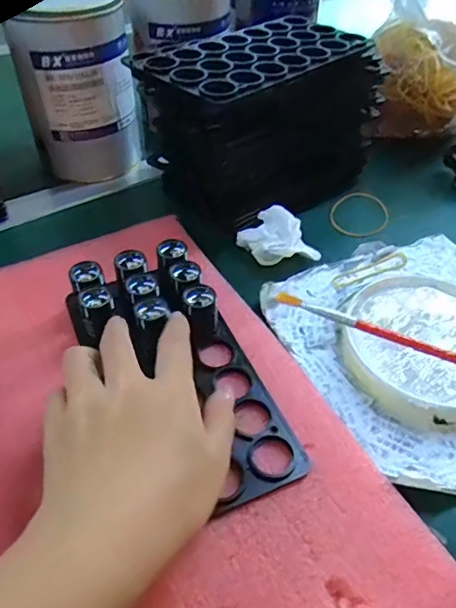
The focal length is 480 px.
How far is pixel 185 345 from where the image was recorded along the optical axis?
0.279m

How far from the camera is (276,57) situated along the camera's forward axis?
38.4cm

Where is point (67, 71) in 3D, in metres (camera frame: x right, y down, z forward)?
(-0.139, -0.201, 0.419)

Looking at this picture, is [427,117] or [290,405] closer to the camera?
[290,405]

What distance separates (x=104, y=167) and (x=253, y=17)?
248 millimetres

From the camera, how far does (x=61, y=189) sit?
53.9 cm

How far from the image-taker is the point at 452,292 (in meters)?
0.372

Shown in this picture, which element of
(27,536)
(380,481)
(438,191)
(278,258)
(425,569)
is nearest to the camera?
(27,536)

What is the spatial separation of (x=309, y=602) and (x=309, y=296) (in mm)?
216

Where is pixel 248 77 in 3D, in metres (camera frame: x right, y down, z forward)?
(0.015, -0.167, 0.358)

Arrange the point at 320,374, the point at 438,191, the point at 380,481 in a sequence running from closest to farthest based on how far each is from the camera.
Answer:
the point at 380,481 → the point at 320,374 → the point at 438,191

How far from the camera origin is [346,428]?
30.0 centimetres

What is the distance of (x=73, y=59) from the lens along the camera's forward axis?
16.35 inches

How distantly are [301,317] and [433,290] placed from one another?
105 mm

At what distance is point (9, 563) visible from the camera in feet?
0.577

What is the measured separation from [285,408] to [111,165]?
1.050 feet

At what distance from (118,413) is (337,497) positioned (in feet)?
0.428

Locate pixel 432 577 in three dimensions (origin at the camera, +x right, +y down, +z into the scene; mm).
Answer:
(100, 134, 236)

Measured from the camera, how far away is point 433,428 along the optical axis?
301 millimetres

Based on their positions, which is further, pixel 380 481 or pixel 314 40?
pixel 314 40

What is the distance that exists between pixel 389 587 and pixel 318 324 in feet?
0.573

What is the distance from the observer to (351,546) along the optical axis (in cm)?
24.8

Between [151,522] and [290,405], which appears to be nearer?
[151,522]
